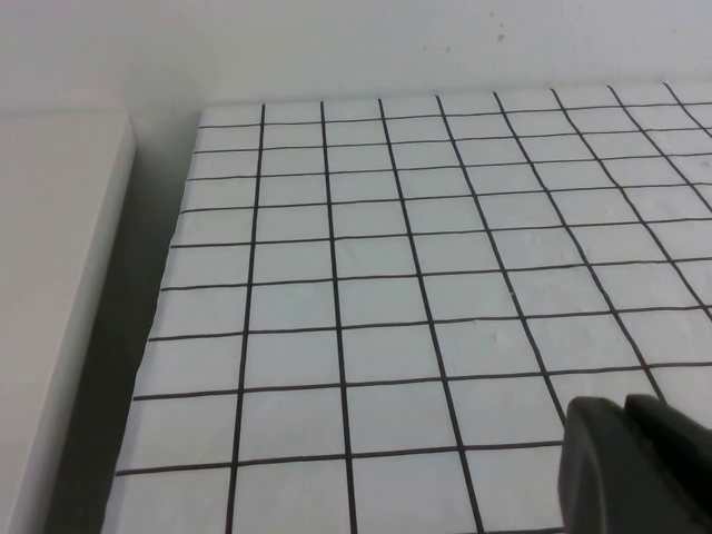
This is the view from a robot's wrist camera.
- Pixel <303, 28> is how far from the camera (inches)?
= 22.3
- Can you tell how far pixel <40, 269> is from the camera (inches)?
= 16.5
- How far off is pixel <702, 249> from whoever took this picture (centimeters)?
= 42.2
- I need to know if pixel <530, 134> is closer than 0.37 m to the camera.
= No
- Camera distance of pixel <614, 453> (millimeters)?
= 90
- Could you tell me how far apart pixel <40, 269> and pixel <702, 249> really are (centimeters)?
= 41.1
